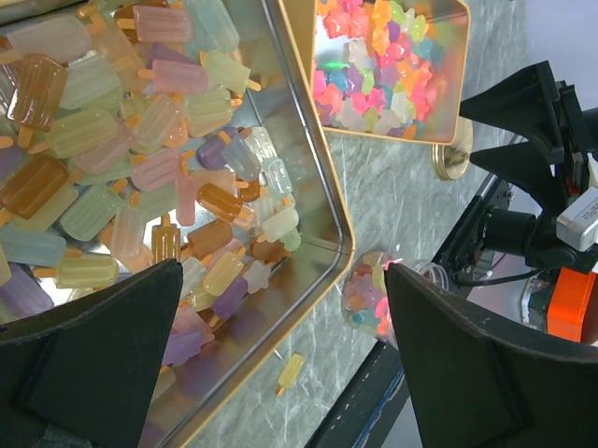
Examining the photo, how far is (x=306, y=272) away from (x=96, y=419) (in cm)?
16.7

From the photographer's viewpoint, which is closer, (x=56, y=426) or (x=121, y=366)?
(x=56, y=426)

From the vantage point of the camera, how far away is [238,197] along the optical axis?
0.226 m

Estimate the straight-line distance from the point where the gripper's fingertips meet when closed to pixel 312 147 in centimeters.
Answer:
8.9

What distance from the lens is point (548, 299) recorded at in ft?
2.566

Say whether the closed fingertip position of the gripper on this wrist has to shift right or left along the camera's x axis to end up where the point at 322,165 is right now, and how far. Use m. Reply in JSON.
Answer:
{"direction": "right", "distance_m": 0.021}

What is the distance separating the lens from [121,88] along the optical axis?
0.535 ft

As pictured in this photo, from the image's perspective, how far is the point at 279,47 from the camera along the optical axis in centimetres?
18.3

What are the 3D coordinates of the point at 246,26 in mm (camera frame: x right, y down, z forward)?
(-27, -104, 188)

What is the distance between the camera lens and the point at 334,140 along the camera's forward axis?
0.292 m

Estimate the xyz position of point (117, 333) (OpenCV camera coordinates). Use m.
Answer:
(-0.048, 0.029, 0.097)

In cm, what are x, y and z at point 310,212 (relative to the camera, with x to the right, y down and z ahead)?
(0.9, -1.0, 25.0)

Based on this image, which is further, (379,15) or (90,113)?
(379,15)

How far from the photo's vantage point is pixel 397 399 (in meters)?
0.444

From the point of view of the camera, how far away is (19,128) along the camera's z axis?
140 millimetres

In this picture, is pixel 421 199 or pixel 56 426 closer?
pixel 56 426

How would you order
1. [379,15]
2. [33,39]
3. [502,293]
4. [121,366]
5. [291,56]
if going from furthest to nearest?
[502,293], [379,15], [291,56], [33,39], [121,366]

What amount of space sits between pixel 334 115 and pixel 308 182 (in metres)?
0.068

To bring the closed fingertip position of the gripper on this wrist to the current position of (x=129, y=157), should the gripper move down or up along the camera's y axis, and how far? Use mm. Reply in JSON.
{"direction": "up", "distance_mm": 51}

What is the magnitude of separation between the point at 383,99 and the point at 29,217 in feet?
0.864

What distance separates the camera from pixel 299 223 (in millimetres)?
264

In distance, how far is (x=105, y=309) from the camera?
91mm

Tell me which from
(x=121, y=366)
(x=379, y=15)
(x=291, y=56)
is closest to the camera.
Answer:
(x=121, y=366)

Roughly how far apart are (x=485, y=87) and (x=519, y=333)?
494 mm

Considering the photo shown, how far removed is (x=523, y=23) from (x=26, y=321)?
681 millimetres

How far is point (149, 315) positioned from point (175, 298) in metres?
0.023

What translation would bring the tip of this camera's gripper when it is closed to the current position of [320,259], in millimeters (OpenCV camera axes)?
(21, 4, 99)
